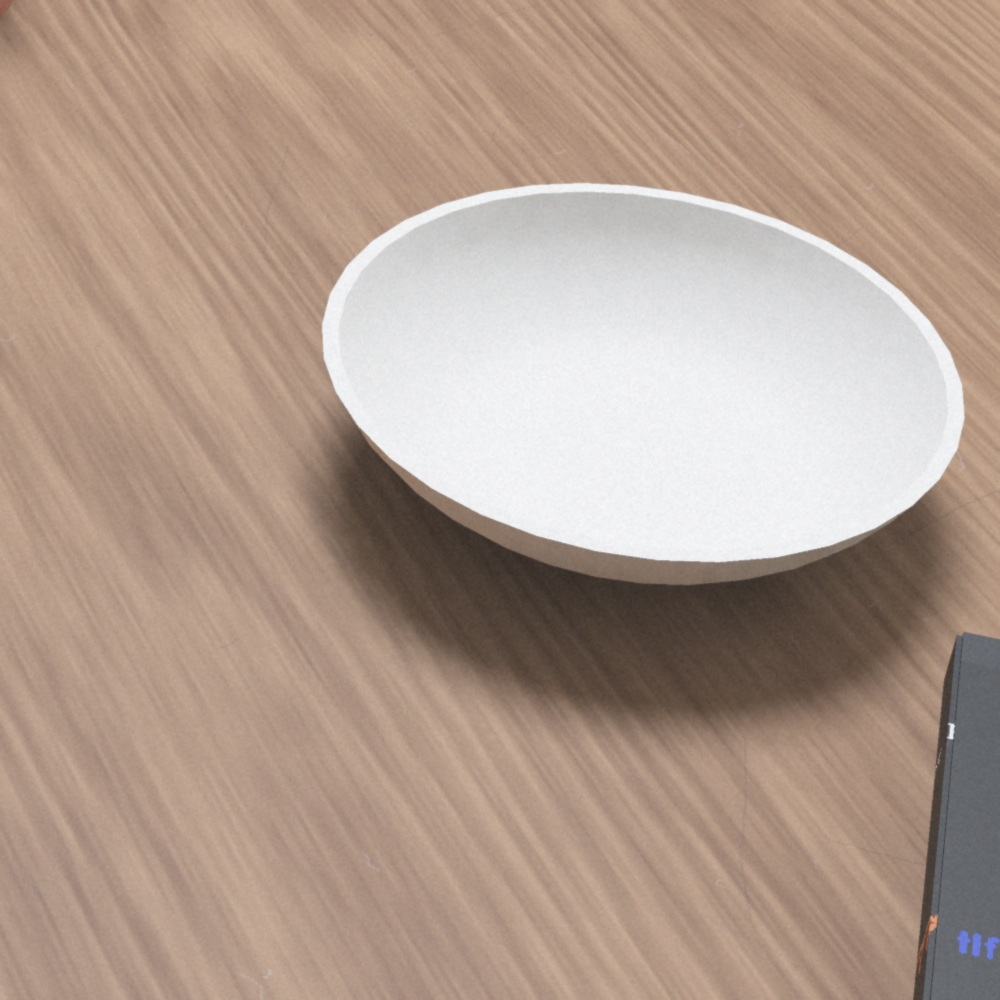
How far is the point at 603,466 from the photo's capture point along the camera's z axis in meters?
0.51

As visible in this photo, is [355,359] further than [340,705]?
Yes

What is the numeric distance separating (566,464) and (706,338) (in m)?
0.05

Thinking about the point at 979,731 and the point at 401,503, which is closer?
the point at 979,731

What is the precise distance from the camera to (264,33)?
638 mm

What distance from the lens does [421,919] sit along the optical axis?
16.58 inches

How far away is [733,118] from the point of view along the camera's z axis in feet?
2.07

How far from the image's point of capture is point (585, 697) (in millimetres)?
466

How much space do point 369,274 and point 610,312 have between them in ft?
0.18

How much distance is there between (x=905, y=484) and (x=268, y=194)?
0.547 ft

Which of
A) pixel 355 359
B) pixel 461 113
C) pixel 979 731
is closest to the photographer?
pixel 979 731

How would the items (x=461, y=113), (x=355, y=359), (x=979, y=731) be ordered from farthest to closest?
(x=461, y=113), (x=355, y=359), (x=979, y=731)

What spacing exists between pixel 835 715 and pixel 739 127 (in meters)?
0.20

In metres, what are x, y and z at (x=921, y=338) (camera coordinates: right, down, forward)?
(0.081, -0.031, 0.519)

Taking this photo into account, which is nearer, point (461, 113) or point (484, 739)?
point (484, 739)

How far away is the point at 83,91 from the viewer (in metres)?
0.61

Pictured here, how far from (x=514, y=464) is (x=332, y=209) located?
0.10 m

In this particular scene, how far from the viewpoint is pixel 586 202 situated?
54.7 cm

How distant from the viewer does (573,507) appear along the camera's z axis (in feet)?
1.64

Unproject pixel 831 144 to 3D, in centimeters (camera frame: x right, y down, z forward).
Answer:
(7.7, -8.3, 62.6)

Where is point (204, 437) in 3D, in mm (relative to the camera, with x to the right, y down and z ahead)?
(-56, -12, 512)

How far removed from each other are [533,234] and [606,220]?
16 millimetres

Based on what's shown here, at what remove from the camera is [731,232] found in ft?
1.79
